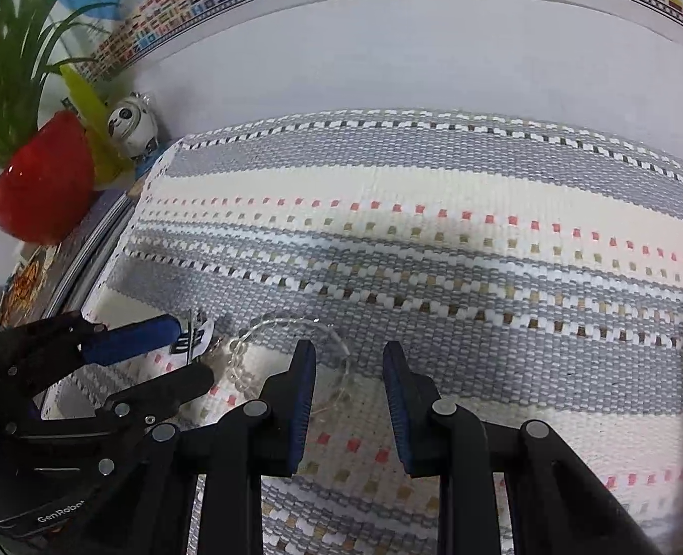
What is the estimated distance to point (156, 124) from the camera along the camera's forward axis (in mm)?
327

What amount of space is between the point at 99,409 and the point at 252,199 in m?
0.164

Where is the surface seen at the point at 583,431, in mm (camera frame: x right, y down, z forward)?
(99, 65, 87)

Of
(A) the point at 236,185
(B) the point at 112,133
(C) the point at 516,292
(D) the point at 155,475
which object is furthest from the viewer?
(B) the point at 112,133

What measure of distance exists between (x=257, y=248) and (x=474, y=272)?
12.5cm

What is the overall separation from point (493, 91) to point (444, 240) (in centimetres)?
13.0

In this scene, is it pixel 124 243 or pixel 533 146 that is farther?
pixel 124 243

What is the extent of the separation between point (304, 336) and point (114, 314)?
17.2cm

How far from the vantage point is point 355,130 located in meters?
0.202

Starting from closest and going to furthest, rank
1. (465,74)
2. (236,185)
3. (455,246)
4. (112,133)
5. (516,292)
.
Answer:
(516,292) → (455,246) → (465,74) → (236,185) → (112,133)

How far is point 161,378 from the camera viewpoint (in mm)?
117

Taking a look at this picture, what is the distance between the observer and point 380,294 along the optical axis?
147 mm

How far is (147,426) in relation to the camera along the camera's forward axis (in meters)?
0.103

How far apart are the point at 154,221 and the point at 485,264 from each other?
25.7cm

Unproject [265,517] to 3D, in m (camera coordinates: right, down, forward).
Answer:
(-0.034, 0.105, 0.102)

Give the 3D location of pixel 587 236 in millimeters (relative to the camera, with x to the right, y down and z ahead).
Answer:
(131, -21, 126)

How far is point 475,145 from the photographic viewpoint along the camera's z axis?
0.555 feet

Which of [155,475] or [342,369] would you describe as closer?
[155,475]

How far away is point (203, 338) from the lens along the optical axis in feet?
0.519

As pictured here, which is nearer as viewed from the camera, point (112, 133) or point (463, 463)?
point (463, 463)

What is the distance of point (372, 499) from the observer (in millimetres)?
99

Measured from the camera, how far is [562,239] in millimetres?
130

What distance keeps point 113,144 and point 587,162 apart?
0.502 metres
